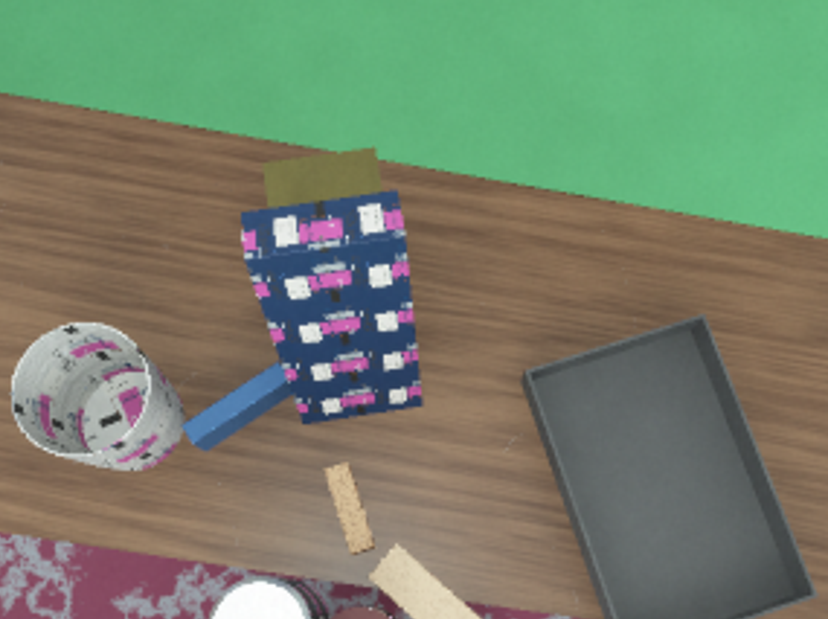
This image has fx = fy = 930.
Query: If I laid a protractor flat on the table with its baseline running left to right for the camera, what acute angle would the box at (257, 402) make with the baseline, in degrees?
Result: 35 deg
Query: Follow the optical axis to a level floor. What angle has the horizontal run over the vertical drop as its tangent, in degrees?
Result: 18 deg
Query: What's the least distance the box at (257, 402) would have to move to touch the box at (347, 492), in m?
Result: 0.07 m
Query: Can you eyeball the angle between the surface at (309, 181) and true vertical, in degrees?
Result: 90 deg
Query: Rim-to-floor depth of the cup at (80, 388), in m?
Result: 0.11 m
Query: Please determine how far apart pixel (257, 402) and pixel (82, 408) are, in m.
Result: 0.15 m
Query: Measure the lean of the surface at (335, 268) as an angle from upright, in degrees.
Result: 17 deg
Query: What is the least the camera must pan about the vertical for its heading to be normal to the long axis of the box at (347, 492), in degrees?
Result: 72 deg
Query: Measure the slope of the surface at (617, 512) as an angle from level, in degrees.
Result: 0 deg
